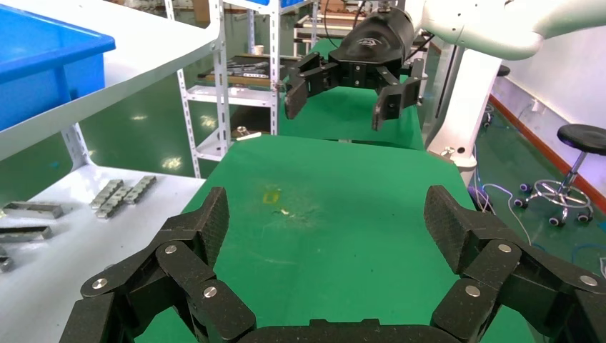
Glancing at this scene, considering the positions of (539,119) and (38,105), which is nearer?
(38,105)

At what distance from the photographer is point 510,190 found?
1897 millimetres

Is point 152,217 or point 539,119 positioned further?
point 539,119

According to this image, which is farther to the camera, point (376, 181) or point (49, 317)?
point (376, 181)

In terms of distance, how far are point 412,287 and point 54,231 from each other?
0.675 m

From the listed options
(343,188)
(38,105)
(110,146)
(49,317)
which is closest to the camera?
(38,105)

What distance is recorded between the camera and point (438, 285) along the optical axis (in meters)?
0.466

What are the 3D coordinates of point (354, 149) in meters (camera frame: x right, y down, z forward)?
(0.128, -0.065, 0.791)

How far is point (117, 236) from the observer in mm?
618

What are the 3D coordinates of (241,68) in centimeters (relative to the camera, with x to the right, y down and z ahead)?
(-28.4, -48.9, 142.4)

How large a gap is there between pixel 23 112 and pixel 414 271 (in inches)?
20.44

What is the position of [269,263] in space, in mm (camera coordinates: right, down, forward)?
(-53, 137, 483)

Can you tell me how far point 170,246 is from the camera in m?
0.108

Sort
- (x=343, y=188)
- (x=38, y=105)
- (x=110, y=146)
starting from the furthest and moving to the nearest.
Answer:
(x=110, y=146)
(x=343, y=188)
(x=38, y=105)

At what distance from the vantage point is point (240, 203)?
1.957 ft

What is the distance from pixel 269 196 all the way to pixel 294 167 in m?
0.118

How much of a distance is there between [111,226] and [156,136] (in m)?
1.716

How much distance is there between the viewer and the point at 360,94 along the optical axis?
3.715ft

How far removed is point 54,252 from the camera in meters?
0.569

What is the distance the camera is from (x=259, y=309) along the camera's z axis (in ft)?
1.372

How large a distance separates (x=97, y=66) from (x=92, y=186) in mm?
503

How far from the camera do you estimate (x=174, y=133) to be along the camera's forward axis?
2.224 meters

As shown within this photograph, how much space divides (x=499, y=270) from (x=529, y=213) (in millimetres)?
2059
